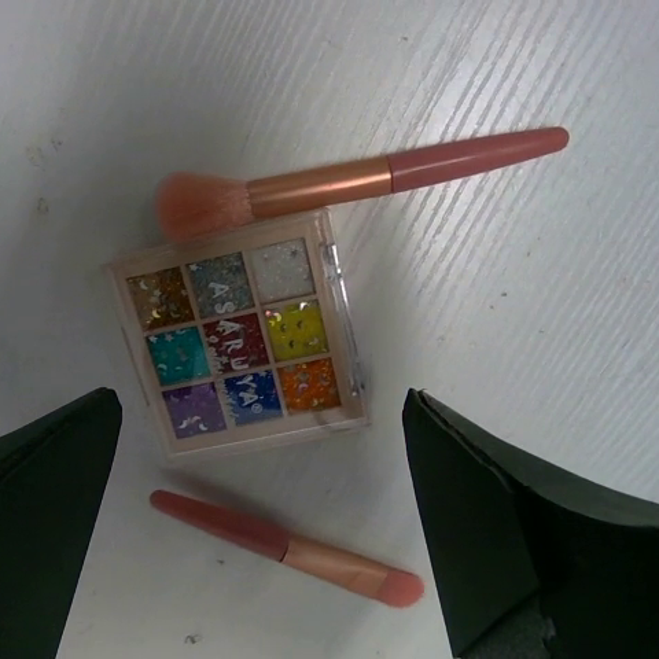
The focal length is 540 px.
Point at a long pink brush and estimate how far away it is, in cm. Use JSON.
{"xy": [364, 177], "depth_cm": 15.0}
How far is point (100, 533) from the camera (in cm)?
20.0
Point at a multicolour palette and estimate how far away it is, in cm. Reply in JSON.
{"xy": [238, 350], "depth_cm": 17.0}
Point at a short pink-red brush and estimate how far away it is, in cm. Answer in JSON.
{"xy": [282, 548], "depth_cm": 19.1}
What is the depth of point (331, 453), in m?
0.18
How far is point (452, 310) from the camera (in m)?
0.17
